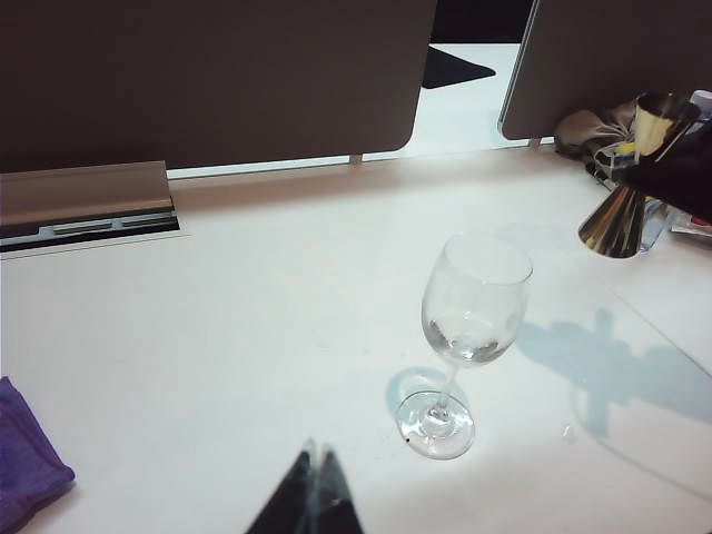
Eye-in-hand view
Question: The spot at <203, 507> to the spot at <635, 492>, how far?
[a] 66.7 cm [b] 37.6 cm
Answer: b

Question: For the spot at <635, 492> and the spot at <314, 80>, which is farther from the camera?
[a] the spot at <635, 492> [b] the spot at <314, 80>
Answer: b

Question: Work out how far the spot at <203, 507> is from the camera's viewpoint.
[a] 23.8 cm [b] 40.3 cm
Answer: b

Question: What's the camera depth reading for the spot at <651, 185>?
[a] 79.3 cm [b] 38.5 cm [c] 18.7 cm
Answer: b

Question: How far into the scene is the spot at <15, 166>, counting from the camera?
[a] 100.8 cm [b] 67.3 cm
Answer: b

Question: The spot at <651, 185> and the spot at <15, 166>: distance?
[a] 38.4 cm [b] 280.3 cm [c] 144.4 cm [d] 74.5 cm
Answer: d

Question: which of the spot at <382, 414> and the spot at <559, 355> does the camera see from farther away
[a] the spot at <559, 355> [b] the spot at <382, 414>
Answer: a

